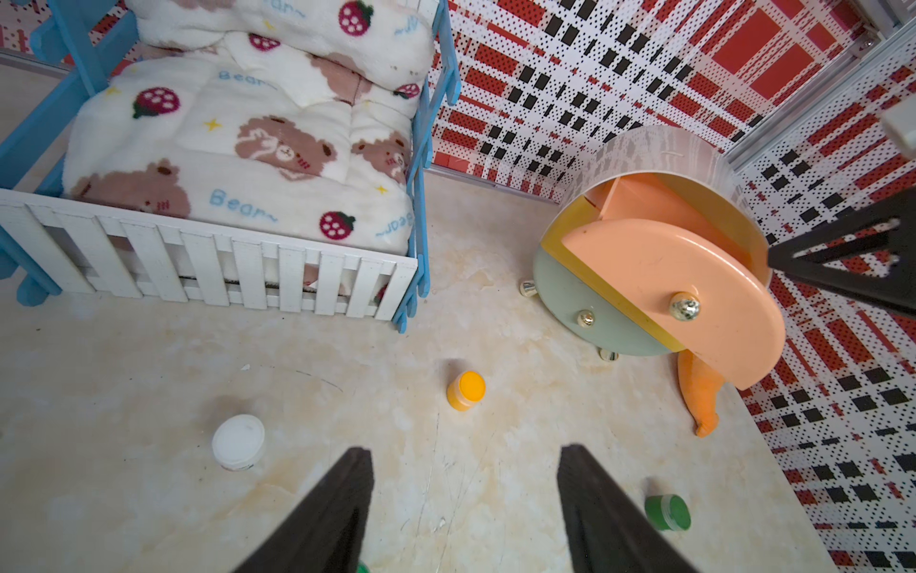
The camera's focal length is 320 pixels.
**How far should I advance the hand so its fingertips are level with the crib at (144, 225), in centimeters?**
15.2 centimeters.

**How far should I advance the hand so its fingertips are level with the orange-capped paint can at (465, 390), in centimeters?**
19.0 centimeters.

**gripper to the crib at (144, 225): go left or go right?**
Left.

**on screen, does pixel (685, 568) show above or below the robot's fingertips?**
Below.

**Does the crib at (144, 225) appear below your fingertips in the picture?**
No.

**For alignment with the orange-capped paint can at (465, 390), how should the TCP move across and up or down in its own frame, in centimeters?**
Right: 0.3 centimeters; down: 15.7 centimeters.

